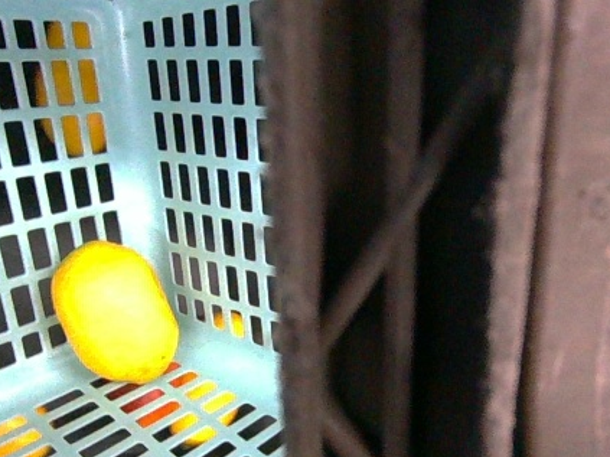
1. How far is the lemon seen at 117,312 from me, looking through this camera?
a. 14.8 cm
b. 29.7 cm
b. 29.7 cm
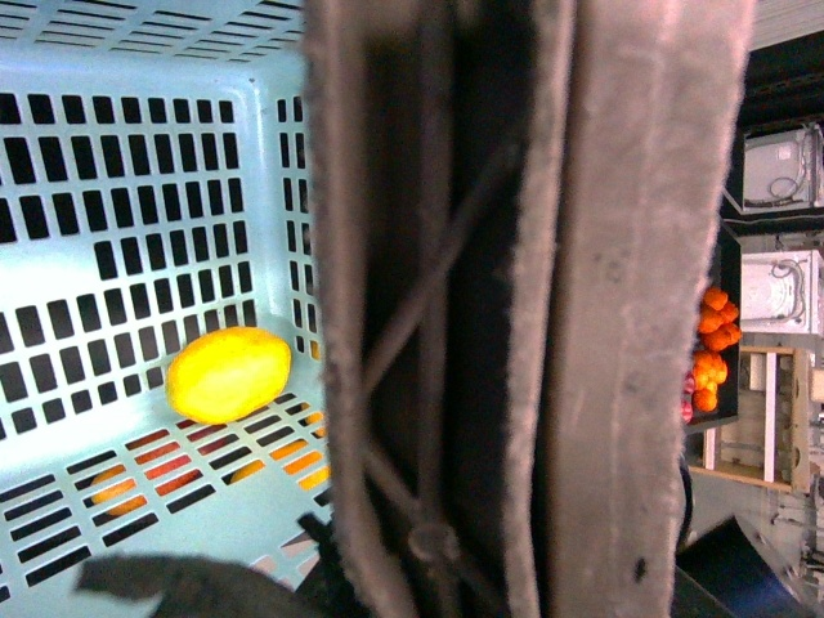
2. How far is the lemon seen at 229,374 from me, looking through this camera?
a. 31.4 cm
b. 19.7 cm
a. 31.4 cm
